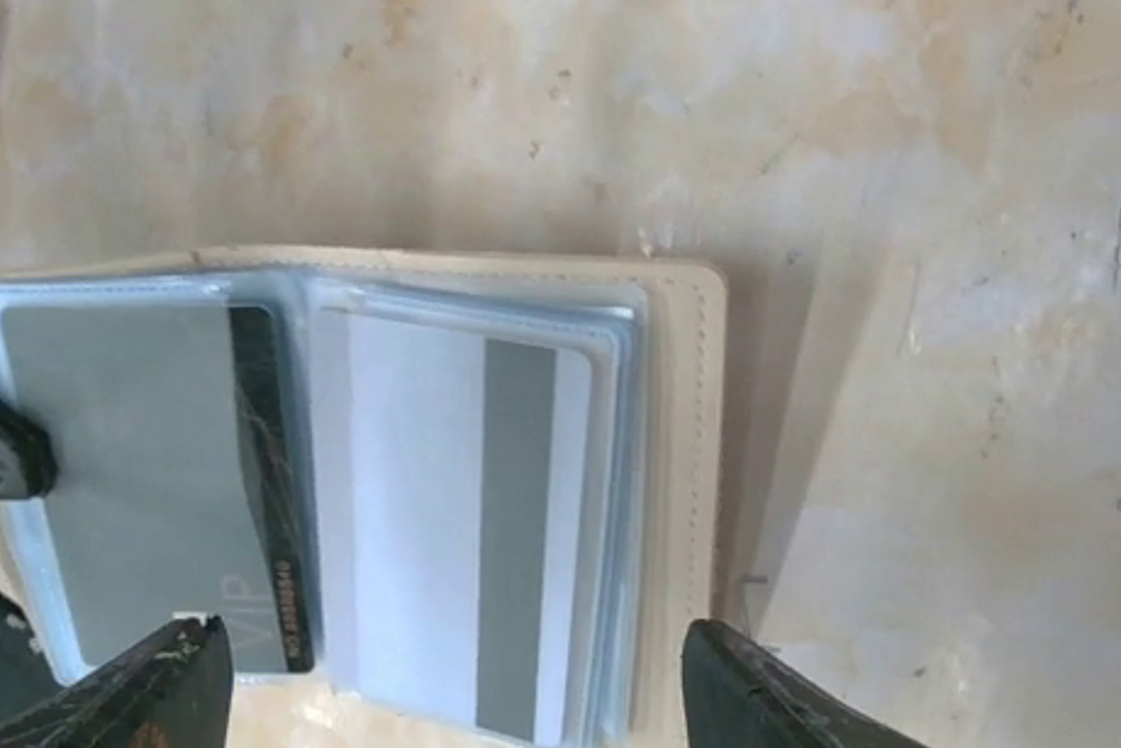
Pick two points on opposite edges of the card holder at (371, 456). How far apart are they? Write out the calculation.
Actual span ≈ 13.3 cm
Opposite edges: (55, 490), (710, 513)
Span in pixels = √((710 − 55)² + (513 − 490)²) = 655 px
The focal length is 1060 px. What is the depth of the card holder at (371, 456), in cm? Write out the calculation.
Depth = focal length × actual span ÷ span in pixels = 1060 × 13.3 ÷ 655 = 21.5 cm
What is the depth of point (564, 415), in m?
0.182
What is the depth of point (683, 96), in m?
0.195
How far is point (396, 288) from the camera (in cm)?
18.9
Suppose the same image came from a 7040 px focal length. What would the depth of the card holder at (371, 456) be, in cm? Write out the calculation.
Depth = focal length × actual span ÷ span in pixels = 7040 × 13.3 ÷ 655 = 142.9 cm
